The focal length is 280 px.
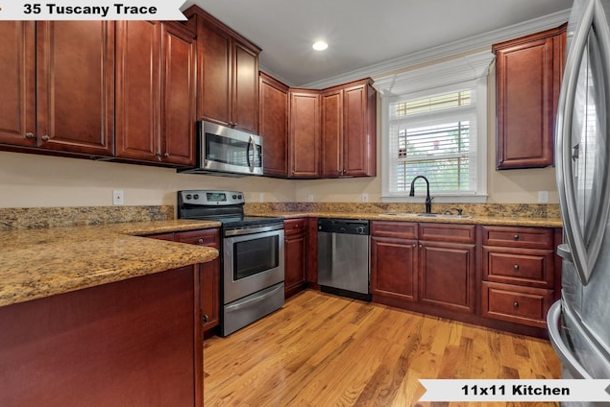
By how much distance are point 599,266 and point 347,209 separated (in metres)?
2.98

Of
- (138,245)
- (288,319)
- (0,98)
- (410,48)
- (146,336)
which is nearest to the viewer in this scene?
(146,336)

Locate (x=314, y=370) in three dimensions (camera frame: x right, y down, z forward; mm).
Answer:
(59, 1038, 1759)

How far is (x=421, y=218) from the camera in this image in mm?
2561

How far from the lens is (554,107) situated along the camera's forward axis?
88.8 inches

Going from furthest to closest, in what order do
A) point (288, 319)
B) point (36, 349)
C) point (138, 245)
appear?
point (288, 319)
point (138, 245)
point (36, 349)

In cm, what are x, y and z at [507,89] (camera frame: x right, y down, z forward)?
(179, -100, 249)

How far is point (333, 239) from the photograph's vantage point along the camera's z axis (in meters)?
3.01

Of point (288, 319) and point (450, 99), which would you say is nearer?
point (288, 319)

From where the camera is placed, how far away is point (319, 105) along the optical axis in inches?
137

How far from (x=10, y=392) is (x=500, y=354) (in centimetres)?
244

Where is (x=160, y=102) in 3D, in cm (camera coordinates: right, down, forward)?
(-108, -76, 211)

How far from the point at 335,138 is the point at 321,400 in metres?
2.65

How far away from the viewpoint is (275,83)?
3249mm

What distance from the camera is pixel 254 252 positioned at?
8.05 feet

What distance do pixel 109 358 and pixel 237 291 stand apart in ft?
5.48

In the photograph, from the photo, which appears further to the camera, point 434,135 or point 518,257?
point 434,135

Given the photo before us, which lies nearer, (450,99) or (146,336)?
(146,336)

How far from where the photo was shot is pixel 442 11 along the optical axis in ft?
7.86

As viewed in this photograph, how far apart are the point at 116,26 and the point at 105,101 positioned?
0.51m

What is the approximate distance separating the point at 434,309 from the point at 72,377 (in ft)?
8.69

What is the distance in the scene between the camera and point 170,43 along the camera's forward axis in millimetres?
2172

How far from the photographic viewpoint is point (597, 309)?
656 millimetres
